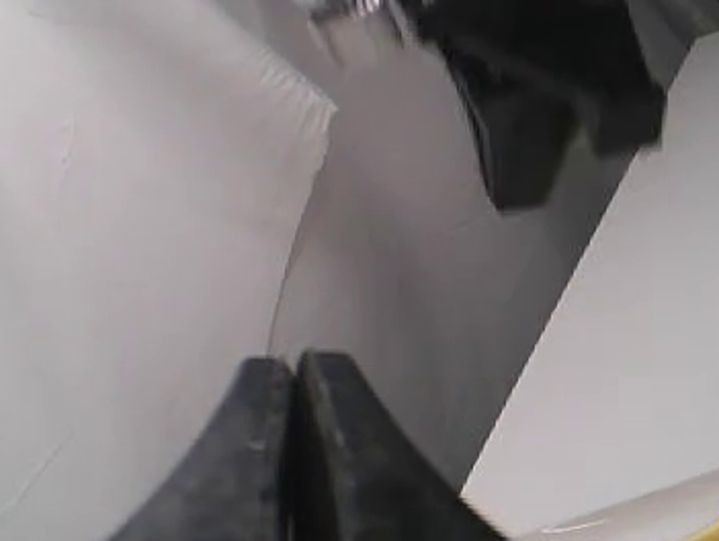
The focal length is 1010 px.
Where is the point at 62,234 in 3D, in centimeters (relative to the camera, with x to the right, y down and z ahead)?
(-23.8, -2.8, 79.3)

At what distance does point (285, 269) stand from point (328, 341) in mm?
77

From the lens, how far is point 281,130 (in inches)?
34.36

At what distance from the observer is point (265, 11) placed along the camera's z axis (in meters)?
0.884

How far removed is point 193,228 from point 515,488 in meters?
0.335

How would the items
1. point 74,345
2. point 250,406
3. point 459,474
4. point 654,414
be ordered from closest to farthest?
point 250,406, point 654,414, point 74,345, point 459,474

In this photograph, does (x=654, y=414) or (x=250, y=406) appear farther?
(x=654, y=414)

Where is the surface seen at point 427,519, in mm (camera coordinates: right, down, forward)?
(5, 19, 81)

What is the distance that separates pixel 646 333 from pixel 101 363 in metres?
0.409

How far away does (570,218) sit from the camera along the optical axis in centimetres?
104.4

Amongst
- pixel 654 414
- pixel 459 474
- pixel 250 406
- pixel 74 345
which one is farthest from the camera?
pixel 459 474

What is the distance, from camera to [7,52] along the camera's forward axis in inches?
31.21

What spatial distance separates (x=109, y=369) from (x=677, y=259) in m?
0.435

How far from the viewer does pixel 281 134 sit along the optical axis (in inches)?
34.37

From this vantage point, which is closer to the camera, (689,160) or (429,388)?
(689,160)

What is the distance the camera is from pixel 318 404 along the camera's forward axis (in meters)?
0.102

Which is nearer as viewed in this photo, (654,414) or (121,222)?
(654,414)

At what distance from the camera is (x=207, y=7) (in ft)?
2.777

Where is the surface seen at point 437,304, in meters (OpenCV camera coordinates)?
(0.073, 0.031, 0.965)

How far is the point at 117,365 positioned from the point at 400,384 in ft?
0.890

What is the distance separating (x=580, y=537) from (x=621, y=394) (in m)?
0.102

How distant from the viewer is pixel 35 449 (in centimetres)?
76.6

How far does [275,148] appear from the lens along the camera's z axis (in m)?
0.873
